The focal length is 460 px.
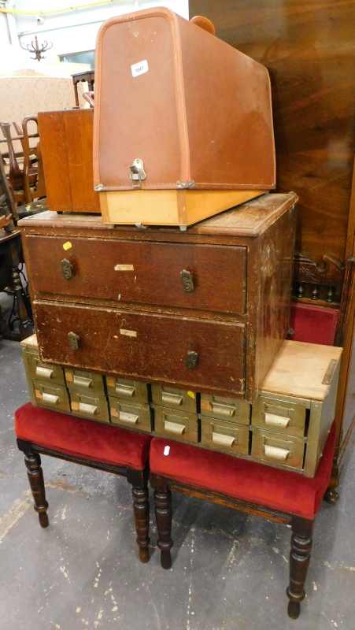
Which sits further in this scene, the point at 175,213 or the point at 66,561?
the point at 66,561

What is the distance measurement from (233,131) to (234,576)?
1.54 meters

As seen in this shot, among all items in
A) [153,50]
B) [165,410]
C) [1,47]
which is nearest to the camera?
[153,50]

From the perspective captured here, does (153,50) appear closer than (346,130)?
Yes

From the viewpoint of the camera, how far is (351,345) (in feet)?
5.98

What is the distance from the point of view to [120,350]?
1.40 meters

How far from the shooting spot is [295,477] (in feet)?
4.66

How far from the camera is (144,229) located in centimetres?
123

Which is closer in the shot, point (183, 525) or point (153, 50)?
point (153, 50)

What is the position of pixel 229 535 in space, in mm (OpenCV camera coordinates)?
(212, 900, 1865)

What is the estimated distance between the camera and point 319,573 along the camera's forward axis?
1693 millimetres

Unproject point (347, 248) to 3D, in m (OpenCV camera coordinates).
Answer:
(0.61, -0.24, 1.65)

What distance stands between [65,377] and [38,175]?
3766 millimetres

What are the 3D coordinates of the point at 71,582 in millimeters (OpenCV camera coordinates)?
(-396, 996, 1705)

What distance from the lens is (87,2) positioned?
900 cm

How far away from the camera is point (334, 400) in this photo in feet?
5.53

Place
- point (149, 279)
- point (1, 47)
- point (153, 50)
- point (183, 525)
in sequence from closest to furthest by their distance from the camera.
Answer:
point (153, 50) → point (149, 279) → point (183, 525) → point (1, 47)

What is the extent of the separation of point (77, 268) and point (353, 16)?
46.1 inches

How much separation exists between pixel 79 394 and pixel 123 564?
27.1 inches

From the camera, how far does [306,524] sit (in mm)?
1390

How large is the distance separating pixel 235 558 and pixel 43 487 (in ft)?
2.69

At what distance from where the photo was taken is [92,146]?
1.29 m

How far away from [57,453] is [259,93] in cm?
149
